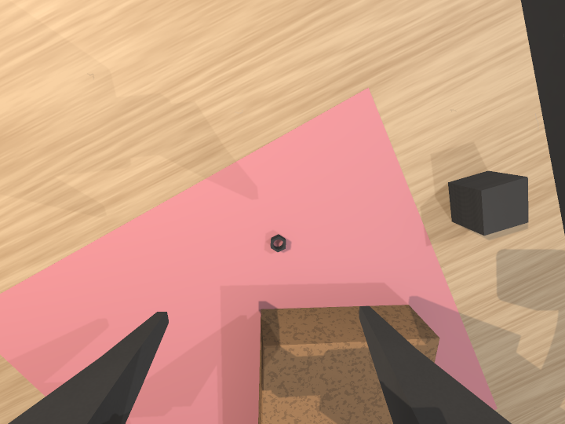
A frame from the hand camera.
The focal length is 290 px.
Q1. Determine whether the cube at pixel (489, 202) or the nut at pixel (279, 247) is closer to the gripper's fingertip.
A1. the nut

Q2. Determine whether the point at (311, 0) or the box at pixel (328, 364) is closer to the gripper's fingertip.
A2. the box at pixel (328, 364)

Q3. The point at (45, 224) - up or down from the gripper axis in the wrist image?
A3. up

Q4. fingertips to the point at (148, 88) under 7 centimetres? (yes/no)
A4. no

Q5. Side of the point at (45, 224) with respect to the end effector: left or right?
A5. left

